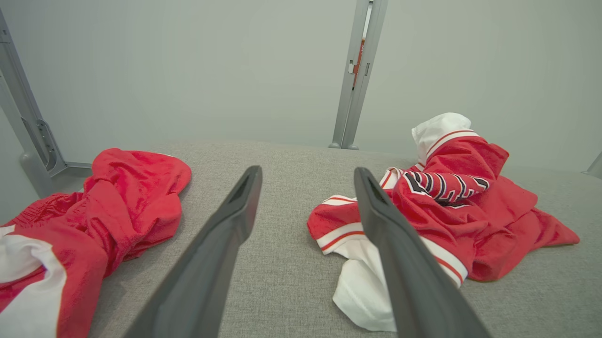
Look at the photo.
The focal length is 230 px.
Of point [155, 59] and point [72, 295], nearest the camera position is point [72, 295].
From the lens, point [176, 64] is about 650 millimetres away.
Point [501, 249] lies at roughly 215 millimetres from the camera.
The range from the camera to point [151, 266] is 207 millimetres.
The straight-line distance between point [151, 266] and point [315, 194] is 197 millimetres.
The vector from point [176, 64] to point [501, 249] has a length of 792 millimetres.
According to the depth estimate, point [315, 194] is 313 millimetres from the camera.
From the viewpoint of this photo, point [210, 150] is 407 millimetres away.
